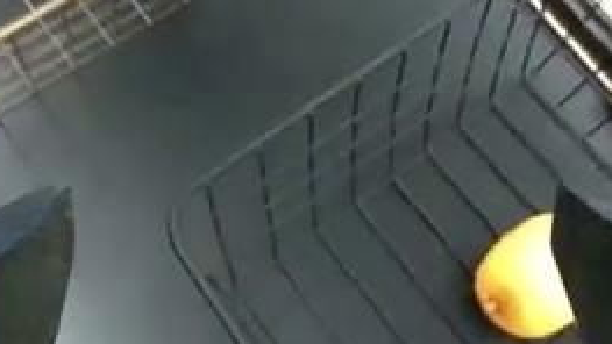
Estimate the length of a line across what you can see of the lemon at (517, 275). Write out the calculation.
Real size: about 5.4 cm
Endpoints: (509, 234), (531, 339)
Size in pixels = sqrt((531 - 509)^2 + (339 - 234)^2) = 107 px
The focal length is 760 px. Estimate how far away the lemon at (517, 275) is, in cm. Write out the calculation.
Distance = focal length * real size / size in pixels = 760 * 5.4 / 107 = 38.4 cm
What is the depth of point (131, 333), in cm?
41.5
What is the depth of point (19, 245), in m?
0.086
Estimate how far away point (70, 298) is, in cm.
42.2
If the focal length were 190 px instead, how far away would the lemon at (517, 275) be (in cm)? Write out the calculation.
Distance = focal length * real size / size in pixels = 190 * 5.4 / 107 = 9.6 cm
